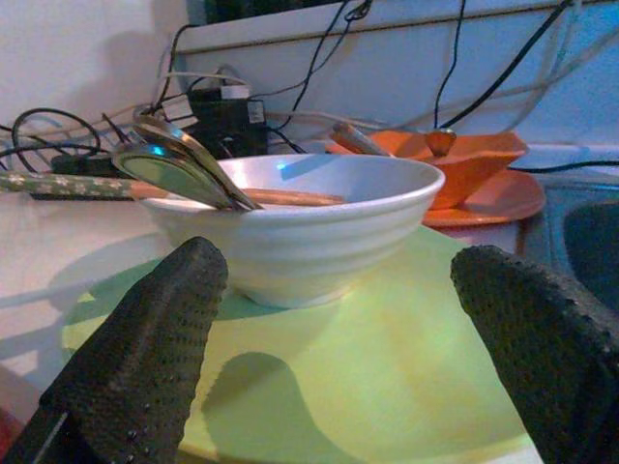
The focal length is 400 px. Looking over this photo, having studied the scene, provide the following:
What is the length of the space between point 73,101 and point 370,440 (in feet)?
2.207

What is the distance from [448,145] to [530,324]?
24.3 cm

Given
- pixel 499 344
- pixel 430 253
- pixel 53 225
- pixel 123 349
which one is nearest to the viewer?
pixel 123 349

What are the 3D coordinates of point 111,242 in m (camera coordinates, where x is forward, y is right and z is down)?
(0.352, -0.179, 0.009)

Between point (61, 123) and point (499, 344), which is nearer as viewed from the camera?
point (499, 344)

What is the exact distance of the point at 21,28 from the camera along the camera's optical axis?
0.538 meters

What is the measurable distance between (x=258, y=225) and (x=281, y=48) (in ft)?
1.872

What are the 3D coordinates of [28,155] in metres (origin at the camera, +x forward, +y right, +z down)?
(0.537, -0.390, -0.107)

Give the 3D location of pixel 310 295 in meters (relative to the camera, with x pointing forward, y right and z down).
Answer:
(0.195, 0.000, 0.031)

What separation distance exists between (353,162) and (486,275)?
20.1 centimetres

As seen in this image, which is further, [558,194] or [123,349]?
[558,194]

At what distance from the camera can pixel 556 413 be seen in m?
0.065

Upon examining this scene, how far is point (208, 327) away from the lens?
91mm

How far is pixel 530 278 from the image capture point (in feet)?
0.244

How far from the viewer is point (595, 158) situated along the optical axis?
0.475 m

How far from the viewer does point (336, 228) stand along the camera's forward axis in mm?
151

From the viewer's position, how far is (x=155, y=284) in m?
0.075

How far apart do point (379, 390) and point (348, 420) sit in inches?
0.77

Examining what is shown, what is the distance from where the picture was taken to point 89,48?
2.023 ft

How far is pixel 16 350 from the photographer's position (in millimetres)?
205

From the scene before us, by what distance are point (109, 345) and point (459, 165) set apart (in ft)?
1.008

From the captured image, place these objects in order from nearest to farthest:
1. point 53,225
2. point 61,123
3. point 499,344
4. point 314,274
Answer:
point 499,344
point 314,274
point 53,225
point 61,123

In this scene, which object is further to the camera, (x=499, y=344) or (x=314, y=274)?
(x=314, y=274)
